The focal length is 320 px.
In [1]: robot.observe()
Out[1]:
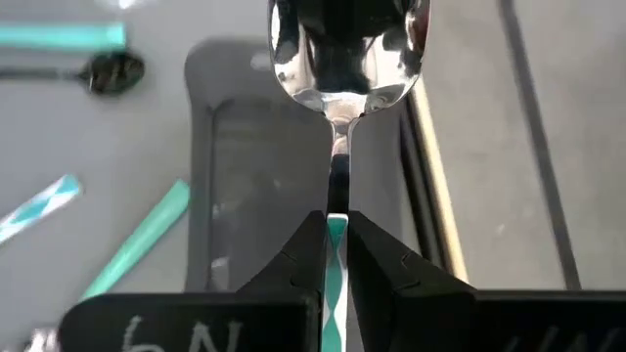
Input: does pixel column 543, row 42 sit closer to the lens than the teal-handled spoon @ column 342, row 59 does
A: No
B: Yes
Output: A
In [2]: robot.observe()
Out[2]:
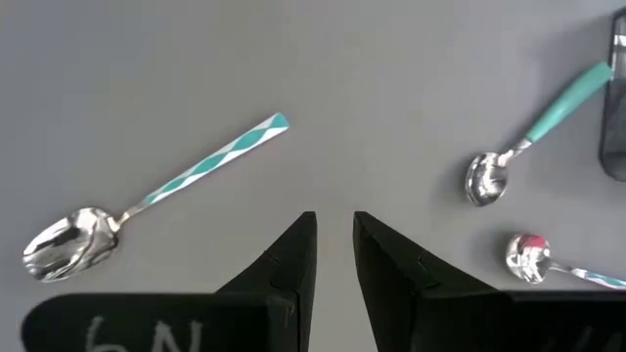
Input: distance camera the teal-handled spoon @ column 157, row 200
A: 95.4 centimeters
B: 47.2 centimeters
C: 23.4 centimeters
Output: C
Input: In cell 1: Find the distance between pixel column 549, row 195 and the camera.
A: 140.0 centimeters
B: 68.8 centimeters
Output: A
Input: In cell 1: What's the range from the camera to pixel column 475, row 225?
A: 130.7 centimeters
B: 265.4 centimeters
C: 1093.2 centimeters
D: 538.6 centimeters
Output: A
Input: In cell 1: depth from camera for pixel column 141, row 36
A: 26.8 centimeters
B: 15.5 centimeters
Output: A
